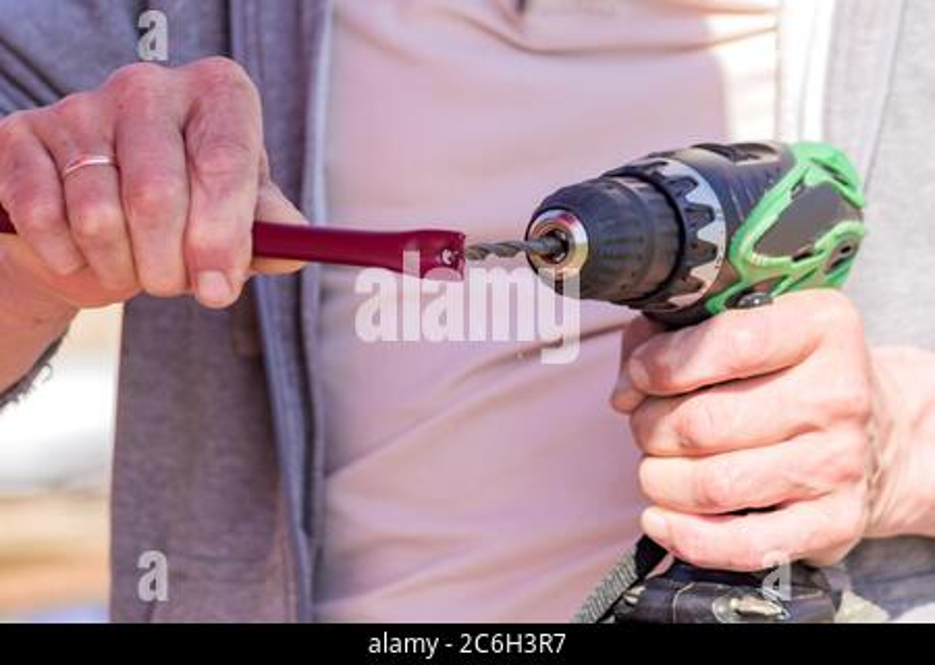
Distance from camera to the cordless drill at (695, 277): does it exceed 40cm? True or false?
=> true
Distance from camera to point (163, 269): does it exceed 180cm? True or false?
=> false
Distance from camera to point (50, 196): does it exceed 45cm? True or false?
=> true
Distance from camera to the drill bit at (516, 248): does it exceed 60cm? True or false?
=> true
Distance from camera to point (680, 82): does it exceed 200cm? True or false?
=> false
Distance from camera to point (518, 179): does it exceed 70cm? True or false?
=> true
